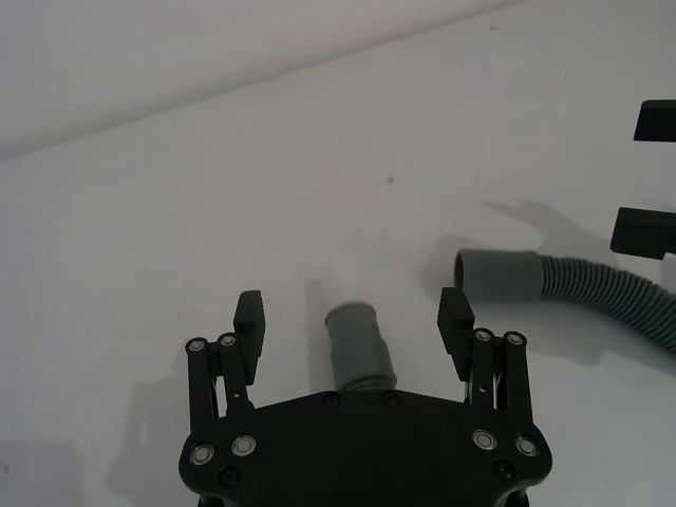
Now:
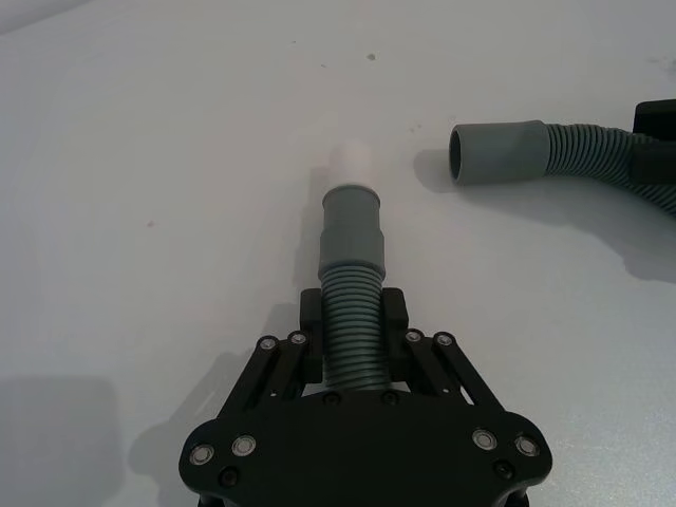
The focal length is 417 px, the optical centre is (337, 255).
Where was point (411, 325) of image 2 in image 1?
hidden
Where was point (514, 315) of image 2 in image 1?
hidden
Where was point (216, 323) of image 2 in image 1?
hidden
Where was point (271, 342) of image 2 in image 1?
on the gripper
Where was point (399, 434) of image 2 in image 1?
on the gripper
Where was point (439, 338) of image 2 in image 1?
on the gripper
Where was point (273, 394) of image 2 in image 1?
on the gripper
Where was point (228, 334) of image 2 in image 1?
hidden
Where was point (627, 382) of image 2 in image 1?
out of view
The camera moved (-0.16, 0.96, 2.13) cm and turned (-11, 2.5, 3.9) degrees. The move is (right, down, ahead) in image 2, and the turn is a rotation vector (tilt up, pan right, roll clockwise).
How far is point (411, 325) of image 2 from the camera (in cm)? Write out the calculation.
In image 1: hidden, so can't triangulate
Depth ≈ 14.4 cm
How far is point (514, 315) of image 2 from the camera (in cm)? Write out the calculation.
In image 1: hidden, so can't triangulate
Depth ≈ 15.1 cm
